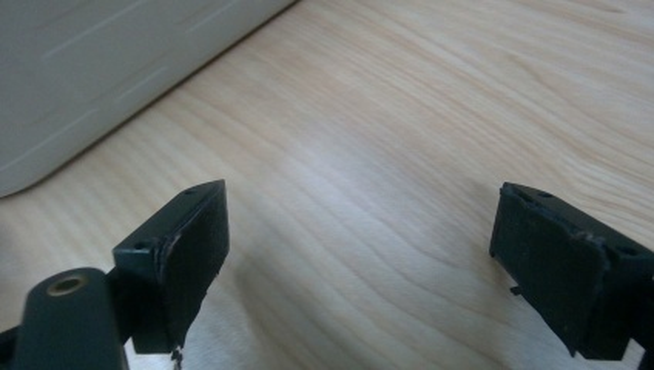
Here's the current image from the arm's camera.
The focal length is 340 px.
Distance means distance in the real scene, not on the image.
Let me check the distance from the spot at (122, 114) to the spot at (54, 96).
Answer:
2.5 centimeters
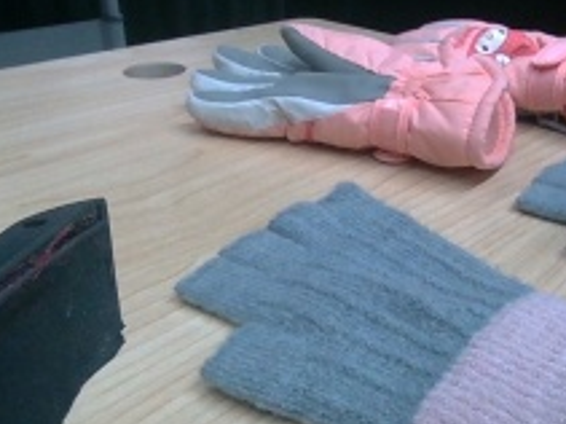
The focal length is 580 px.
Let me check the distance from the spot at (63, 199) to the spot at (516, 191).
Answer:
22.4 centimeters
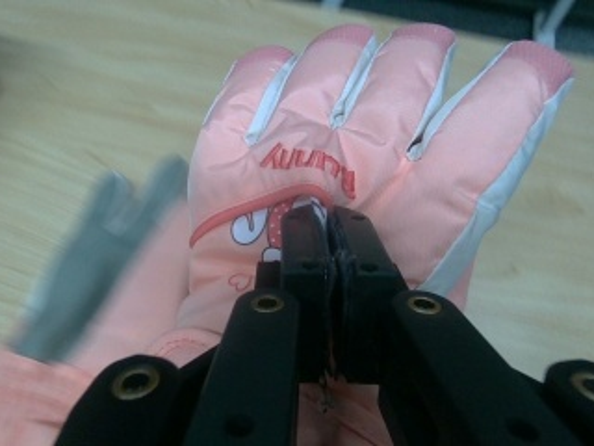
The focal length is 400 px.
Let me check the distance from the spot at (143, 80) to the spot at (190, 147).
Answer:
9.0 centimeters
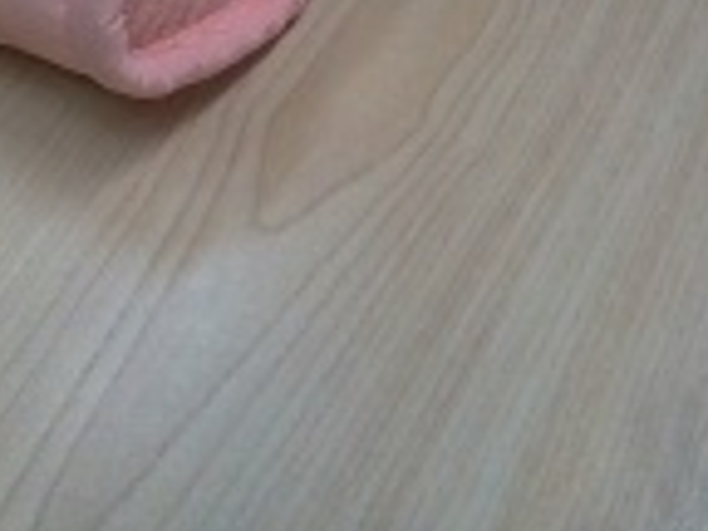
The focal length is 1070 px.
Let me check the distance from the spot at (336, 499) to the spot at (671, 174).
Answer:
7.4 centimeters
